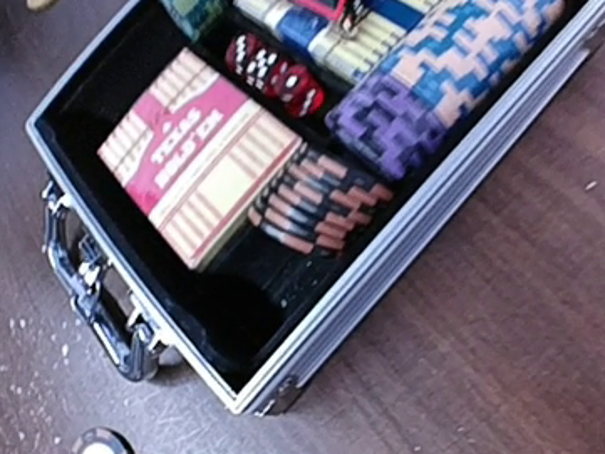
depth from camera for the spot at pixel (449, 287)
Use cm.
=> Roughly 19.9 centimetres.
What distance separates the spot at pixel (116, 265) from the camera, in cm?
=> Roughly 22.2 centimetres.
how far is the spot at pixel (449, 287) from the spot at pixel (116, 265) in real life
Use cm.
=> Roughly 13.1 centimetres.
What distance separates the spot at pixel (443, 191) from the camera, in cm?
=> Roughly 18.2 centimetres.
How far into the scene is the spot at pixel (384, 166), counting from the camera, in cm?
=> Roughly 18.6 centimetres.
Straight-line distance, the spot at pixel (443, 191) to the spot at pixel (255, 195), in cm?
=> Roughly 7.2 centimetres.
